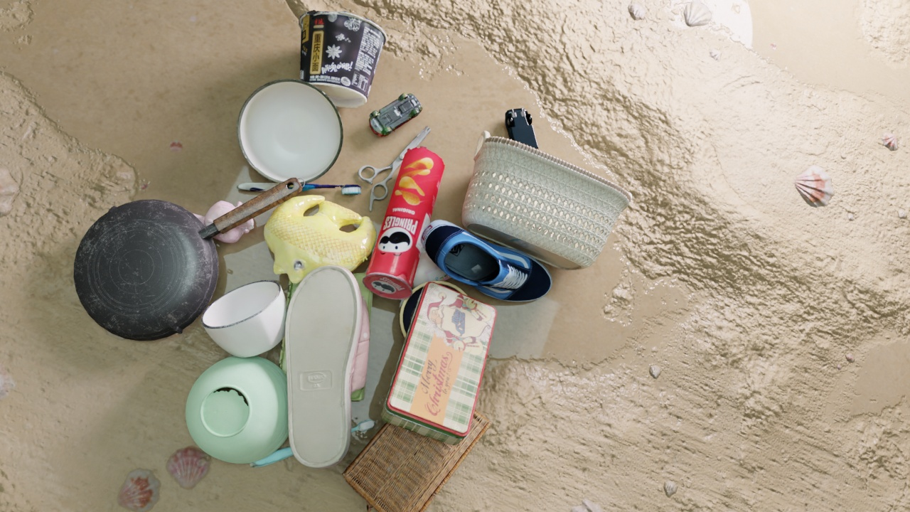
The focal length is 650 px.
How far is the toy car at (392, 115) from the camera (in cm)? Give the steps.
Opposite edges: (370, 128), (418, 100)
True span across the line of sight ~ 9.0 cm
Apparent span = sqrt((418 - 370)**2 + (128 - 100)**2) = 56 px
Distance from the camera = focal length * true span / apparent span = 650 * 9.0 / 56 = 104.5 cm
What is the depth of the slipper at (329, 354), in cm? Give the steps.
Opposite edges: (330, 265), (307, 467)
True span across the line of sight ~ 27.9 cm
Apparent span = sqrt((330 - 307)**2 + (467 - 265)**2) = 203 px
Distance from the camera = focal length * true span / apparent span = 650 * 27.9 / 203 = 89.3 cm
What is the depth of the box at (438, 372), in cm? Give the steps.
Opposite edges: (454, 286), (420, 434)
True span across the line of sight ~ 20.4 cm
Apparent span = sqrt((454 - 420)**2 + (434 - 286)**2) = 152 px
Distance from the camera = focal length * true span / apparent span = 650 * 20.4 / 152 = 87.2 cm
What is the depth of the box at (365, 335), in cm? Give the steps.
Opposite edges: (354, 273), (354, 401)
True span across the line of sight ~ 18.7 cm
Apparent span = 401 - 273 = 128 px
Distance from the camera = focal length * true span / apparent span = 650 * 18.7 / 128 = 95.0 cm
